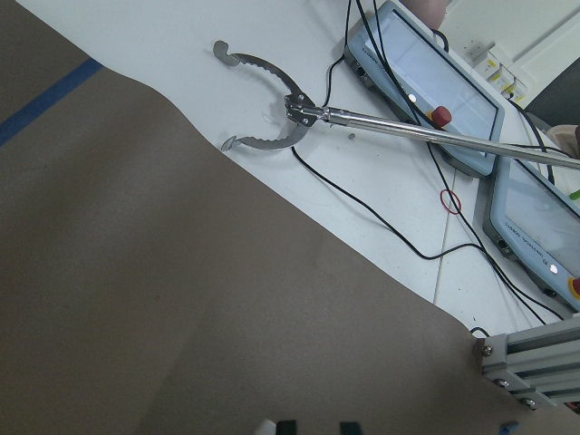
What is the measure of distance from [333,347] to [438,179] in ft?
1.382

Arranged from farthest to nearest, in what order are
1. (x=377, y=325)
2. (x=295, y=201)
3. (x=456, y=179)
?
(x=456, y=179), (x=295, y=201), (x=377, y=325)

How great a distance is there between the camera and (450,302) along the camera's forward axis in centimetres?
52.7

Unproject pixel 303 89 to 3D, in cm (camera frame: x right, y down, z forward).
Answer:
(1.7, -17.2, 55.5)

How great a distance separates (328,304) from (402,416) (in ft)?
0.299

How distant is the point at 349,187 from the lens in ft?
1.714

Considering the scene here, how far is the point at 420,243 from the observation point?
0.546 meters

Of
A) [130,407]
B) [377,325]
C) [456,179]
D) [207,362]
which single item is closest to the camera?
[130,407]

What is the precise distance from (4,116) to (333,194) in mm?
342

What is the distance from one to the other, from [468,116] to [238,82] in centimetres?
41.0

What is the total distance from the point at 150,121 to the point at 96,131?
3.7cm

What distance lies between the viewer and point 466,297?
21.54 inches

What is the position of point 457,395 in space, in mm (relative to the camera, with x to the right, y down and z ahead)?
(128, 135, 322)

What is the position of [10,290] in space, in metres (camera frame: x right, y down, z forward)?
(-0.136, 0.034, 0.203)

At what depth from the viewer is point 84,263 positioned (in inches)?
8.91

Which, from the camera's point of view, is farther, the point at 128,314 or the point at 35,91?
the point at 35,91

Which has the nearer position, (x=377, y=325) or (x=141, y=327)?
(x=141, y=327)

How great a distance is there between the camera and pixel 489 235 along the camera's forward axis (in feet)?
2.069

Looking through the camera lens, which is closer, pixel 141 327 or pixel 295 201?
pixel 141 327

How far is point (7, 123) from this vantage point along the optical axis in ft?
0.776

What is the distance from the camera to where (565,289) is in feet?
2.024

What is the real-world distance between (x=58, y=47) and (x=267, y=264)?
0.197m

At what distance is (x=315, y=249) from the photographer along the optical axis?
312 millimetres
